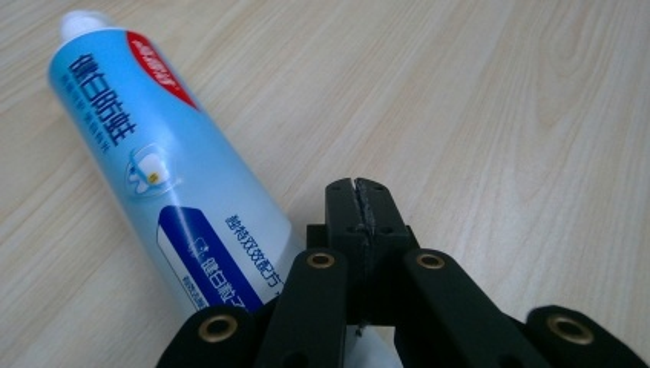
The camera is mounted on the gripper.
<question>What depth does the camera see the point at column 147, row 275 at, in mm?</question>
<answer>111 mm</answer>
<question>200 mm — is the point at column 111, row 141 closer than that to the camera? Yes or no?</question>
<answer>Yes</answer>
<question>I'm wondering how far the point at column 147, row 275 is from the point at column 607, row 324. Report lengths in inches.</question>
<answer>6.5 in</answer>
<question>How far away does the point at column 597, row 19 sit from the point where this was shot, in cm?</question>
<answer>19.4 cm</answer>
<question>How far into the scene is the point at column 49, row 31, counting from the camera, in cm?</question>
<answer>14.9 cm</answer>
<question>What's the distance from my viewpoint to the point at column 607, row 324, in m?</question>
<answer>0.121 m</answer>
